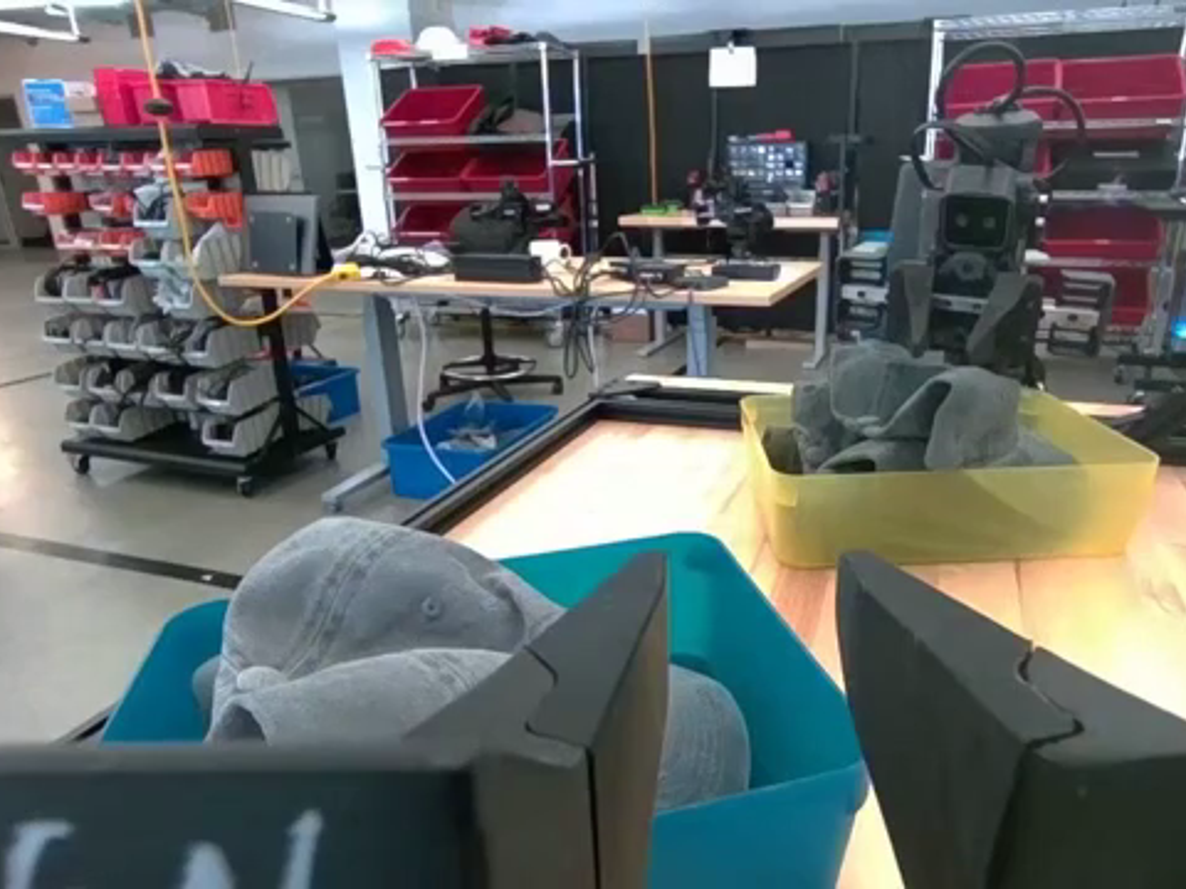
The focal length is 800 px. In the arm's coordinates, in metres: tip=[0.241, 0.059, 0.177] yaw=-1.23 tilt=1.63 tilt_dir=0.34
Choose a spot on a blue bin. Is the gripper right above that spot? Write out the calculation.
Blue bin: at (762, 838)
Where the gripper would land: below the image
Error right in the image ≈ 0.015 m
Error up in the image ≈ 0.110 m
Image right, in the arm's axes = (cos(yaw), sin(yaw)) = (cos(-1.23), sin(-1.23)) = (0.334, -0.942)
Image up, in the arm's axes = (-sin(yaw), cos(yaw)) = (0.942, 0.334)
Move = error right × image right + error up × image up = 0.015 × (0.334, -0.942) + 0.110 × (0.942, 0.334) = (0.109, 0.023) m
Target = tip + move = (0.241, 0.059) + (0.109, 0.023) = (0.350, 0.082) m
Distance to move = √(0.109² + 0.023²) = 0.111 m
Lined up (within 0.02 m)? 0.111 ≥ 0.02, so no
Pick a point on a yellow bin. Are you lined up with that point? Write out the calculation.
Yellow bin: at (1026, 509)
Where the gripper would land: below the image
Error right in the image ≈ 0.194 m
Error up in the image ≈ 0.348 m
Image right, in the arm's axes = (cos(yaw), sin(yaw)) = (cos(-1.23), sin(-1.23)) = (0.334, -0.942)
Image up, in the arm's axes = (-sin(yaw), cos(yaw)) = (0.942, 0.334)
Move = error right × image right + error up × image up = 0.194 × (0.334, -0.942) + 0.348 × (0.942, 0.334) = (0.393, -0.067) m
Target = tip + move = (0.241, 0.059) + (0.393, -0.067) = (0.634, -0.008) m
Distance to move = √(0.393² + (-0.067)²) = 0.399 m
Lined up (within 0.02 m)? 0.399 ≥ 0.02, so no
